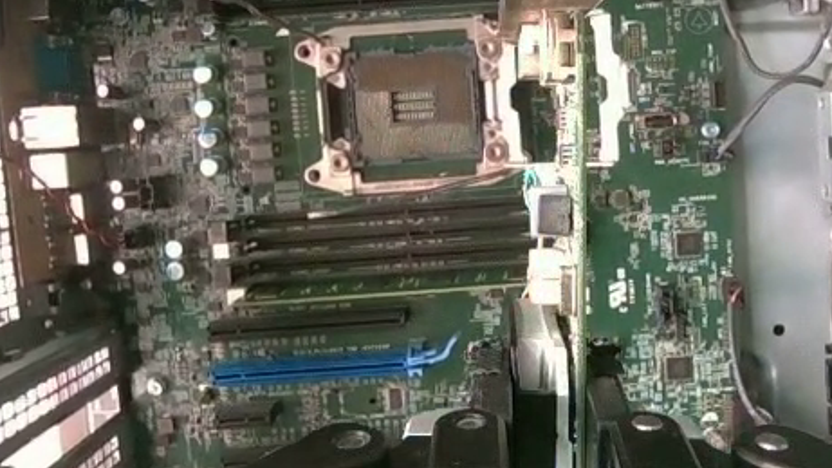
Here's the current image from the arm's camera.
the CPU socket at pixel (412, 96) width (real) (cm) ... 8.6
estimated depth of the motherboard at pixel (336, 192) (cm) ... 32.3
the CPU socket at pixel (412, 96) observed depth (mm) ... 320
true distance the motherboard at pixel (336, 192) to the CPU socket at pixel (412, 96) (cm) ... 5.6
